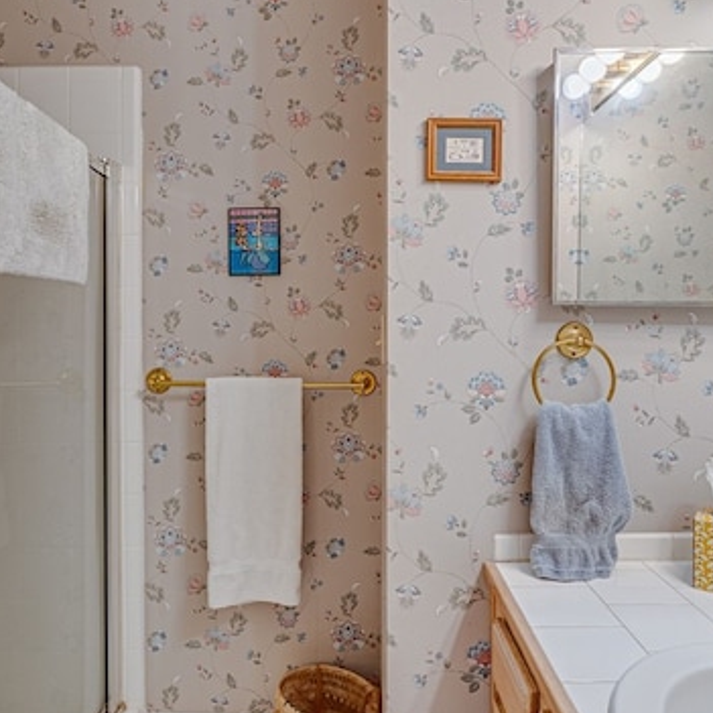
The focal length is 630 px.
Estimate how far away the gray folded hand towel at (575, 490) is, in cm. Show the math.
Endpoints: (581, 403), (581, 581)
Physical size ≈ 34.5 cm
Size in the image = 581 − 403 = 178 px
Depth = focal length × physical size / size in the image = 630 × 34.5 / 178 = 122.1 cm
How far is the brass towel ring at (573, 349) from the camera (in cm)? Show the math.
Endpoints: (528, 374), (618, 374)
Physical size ≈ 18.2 cm
Size in the image = 618 − 528 = 90 px
Depth = focal length × physical size / size in the image = 630 × 18.2 / 90 = 127.4 cm
